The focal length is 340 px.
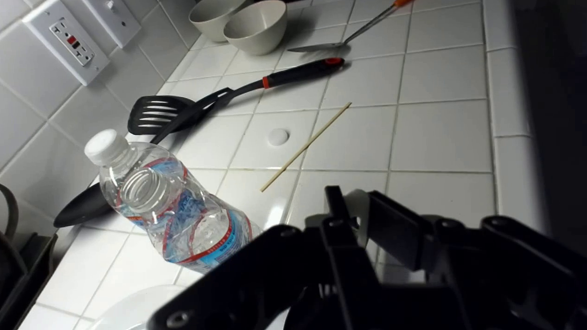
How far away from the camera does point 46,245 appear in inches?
18.33

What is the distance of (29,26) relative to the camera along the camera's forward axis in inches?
19.14

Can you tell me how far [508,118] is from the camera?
0.377 meters

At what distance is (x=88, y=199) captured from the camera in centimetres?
50.2

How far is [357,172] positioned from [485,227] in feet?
0.953

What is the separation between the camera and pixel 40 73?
0.505 m

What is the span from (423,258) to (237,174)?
36.9 centimetres

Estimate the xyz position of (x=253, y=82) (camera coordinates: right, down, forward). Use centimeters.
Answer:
(-6.5, -13.5, 55.6)

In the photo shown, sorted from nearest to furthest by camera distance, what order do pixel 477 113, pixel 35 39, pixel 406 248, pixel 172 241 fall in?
1. pixel 406 248
2. pixel 172 241
3. pixel 477 113
4. pixel 35 39

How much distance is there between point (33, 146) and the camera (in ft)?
1.637

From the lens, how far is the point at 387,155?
403mm

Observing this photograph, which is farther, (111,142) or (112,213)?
(112,213)

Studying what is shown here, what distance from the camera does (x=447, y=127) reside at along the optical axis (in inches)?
15.73

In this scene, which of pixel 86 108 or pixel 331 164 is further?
pixel 86 108

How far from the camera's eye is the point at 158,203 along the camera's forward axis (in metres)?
0.209

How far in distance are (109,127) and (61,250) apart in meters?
0.222

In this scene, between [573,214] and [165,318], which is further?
[573,214]

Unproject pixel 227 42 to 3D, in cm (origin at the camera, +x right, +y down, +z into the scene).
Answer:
(-14.5, -26.9, 75.1)

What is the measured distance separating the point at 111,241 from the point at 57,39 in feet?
1.040

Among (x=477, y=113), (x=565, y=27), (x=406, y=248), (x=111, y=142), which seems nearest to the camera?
(x=406, y=248)

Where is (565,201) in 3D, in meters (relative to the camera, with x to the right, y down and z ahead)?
(0.922, 0.123, 1.146)

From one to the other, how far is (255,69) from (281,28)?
3.47 inches

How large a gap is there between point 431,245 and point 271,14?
0.647 meters
